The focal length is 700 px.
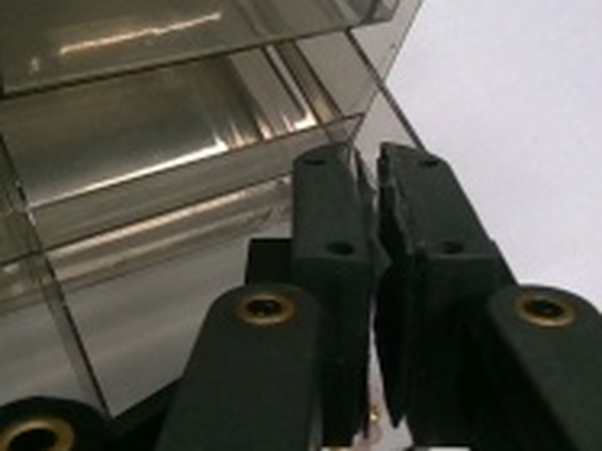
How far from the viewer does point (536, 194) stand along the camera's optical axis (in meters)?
0.225

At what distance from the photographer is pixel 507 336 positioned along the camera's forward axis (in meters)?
0.070

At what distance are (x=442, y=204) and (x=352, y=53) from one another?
66mm

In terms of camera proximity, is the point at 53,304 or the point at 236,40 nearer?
the point at 236,40

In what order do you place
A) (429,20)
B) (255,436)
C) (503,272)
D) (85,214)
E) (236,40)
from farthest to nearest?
1. (429,20)
2. (85,214)
3. (236,40)
4. (503,272)
5. (255,436)

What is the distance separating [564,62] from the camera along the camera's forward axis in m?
0.265

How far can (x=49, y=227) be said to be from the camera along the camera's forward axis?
0.179m

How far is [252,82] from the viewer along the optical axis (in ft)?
0.717

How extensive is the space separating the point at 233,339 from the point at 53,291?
108mm

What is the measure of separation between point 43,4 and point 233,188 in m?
0.101

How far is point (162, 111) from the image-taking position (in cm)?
20.6

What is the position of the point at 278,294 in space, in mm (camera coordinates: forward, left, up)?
(78, 2, -8)

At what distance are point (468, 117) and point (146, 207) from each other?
0.374ft

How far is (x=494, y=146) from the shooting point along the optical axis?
0.759ft

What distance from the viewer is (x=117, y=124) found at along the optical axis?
0.201m

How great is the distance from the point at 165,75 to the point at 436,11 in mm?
112

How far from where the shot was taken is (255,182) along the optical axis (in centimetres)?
20.1

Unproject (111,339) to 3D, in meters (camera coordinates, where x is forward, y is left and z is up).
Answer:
(0.167, 0.045, -0.027)

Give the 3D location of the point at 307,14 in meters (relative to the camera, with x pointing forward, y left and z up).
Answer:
(0.130, -0.001, 0.040)

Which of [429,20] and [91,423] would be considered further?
[429,20]

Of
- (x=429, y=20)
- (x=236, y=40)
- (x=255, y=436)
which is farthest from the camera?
(x=429, y=20)

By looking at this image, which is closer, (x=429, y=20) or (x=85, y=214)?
(x=85, y=214)

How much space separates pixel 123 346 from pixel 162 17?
0.276 ft
